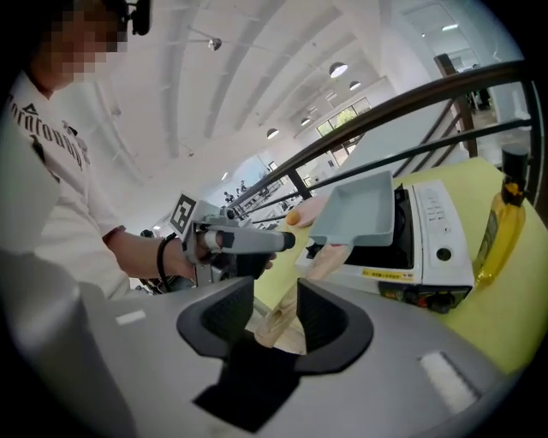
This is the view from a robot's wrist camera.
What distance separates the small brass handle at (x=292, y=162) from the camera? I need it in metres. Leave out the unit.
no small brass handle in this image
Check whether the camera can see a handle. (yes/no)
yes
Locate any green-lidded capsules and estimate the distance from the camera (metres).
no green-lidded capsules in view
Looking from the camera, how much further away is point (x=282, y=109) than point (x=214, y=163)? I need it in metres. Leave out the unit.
0.67
